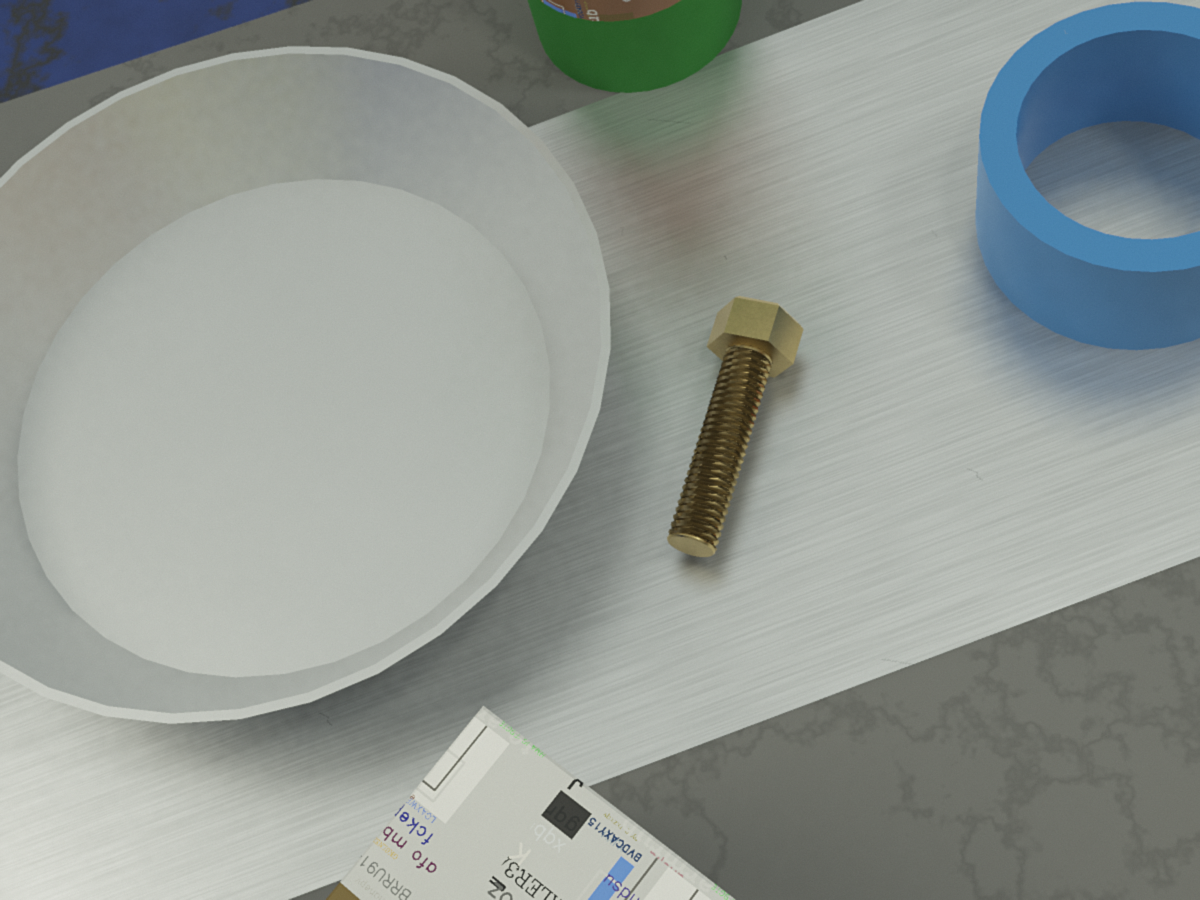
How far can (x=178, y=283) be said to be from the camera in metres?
0.621

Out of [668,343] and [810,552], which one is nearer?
[810,552]

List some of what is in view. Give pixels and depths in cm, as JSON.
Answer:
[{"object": "pan", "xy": [280, 378], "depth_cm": 59.7}]

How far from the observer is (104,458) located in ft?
1.952

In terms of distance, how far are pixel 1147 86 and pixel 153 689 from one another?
368 mm

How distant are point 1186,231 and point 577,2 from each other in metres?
0.213

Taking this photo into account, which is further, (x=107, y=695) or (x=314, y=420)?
(x=314, y=420)

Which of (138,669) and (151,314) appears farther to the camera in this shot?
(151,314)

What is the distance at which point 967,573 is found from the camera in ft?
1.743

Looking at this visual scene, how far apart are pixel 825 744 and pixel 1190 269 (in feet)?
0.572

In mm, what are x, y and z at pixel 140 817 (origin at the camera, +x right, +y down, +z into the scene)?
(-142, 113, 542)

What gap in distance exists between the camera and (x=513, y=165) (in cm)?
58.2

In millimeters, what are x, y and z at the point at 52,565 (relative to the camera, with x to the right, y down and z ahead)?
(-181, 38, 581)

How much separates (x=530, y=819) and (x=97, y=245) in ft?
1.008

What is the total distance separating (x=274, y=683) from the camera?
536mm

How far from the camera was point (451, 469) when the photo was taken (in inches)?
22.49

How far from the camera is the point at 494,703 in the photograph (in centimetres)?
53.9

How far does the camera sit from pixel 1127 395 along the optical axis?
0.547m
